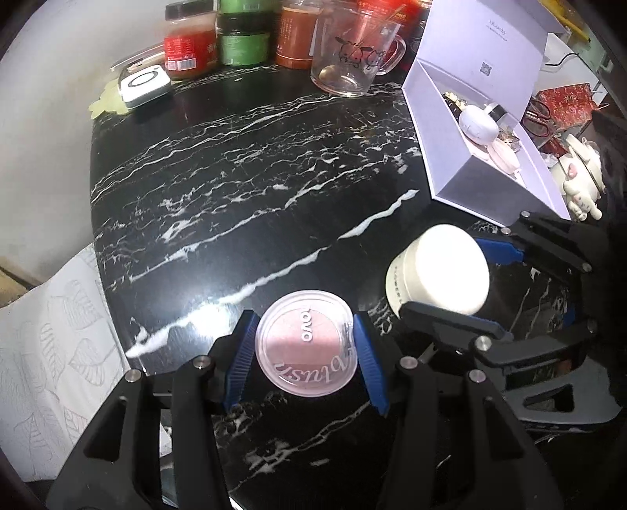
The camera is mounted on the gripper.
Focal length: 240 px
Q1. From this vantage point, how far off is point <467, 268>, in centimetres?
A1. roughly 10.9 cm

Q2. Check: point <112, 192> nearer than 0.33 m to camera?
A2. yes

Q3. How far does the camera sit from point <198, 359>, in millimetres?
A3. roughly 75 mm

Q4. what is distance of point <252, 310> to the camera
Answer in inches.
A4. roughly 4.8 in

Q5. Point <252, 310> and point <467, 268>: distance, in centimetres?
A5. roughly 11.7 cm

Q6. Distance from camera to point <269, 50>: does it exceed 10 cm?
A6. yes

